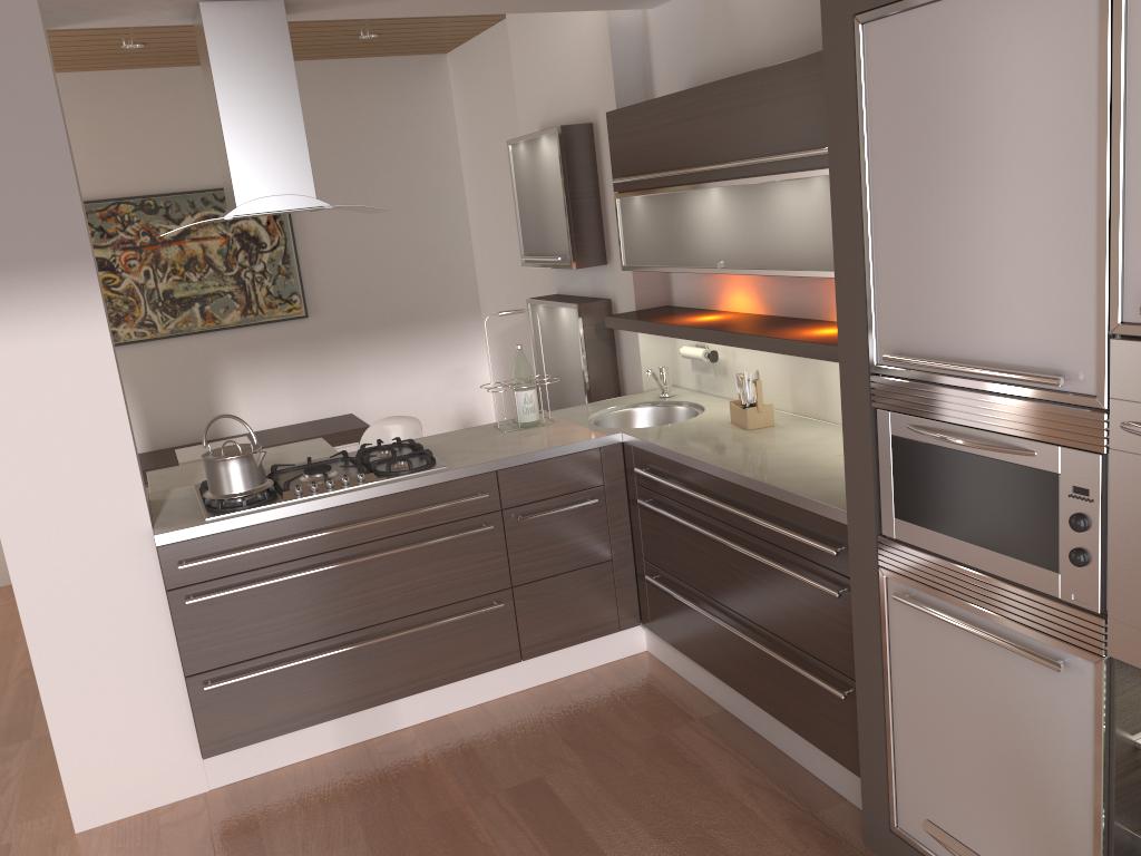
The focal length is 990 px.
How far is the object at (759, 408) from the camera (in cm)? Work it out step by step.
Edge pixels: (755, 371), (755, 429)
True size ≈ 20.3 cm
Size in pixels = 429 - 371 = 58 px
Depth = focal length · true size / size in pixels = 990 · 20.3 / 58 = 346.5 cm
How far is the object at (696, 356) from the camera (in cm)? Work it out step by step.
Edge pixels: (681, 346), (716, 362)
True size ≈ 15.5 cm
Size in pixels = √((716 - 681)² + (362 - 346)²) = 38 px
Depth = focal length · true size / size in pixels = 990 · 15.5 / 38 = 403.8 cm
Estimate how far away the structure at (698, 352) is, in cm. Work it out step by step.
Edge pixels: (679, 348), (718, 356)
True size ≈ 15.8 cm
Size in pixels = √((718 - 679)² + (356 - 348)²) = 40 px
Depth = focal length · true size / size in pixels = 990 · 15.8 / 40 = 391.1 cm
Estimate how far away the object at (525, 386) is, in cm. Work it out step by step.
Edge pixels: (519, 344), (528, 426)
True size ≈ 31.8 cm
Size in pixels = √((528 - 519)² + (426 - 344)²) = 82 px
Depth = focal length · true size / size in pixels = 990 · 31.8 / 82 = 383.9 cm
